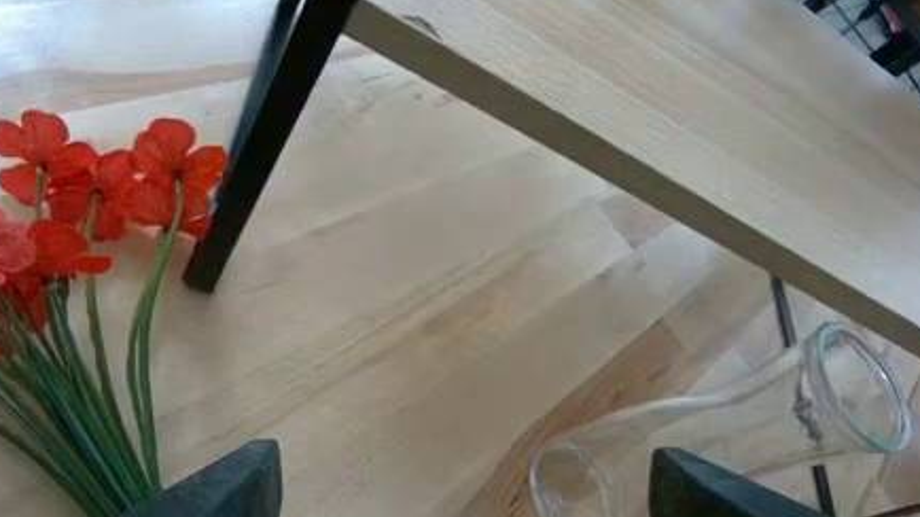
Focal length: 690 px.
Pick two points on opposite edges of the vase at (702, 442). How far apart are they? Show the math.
True span ~ 15.3 cm
Opposite edges: (535, 501), (892, 377)
Span in the image = sqrt((892 - 535)**2 + (501 - 377)**2) = 378 px
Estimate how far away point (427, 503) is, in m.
0.295
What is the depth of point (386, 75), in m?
0.396
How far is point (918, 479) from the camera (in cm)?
52.1
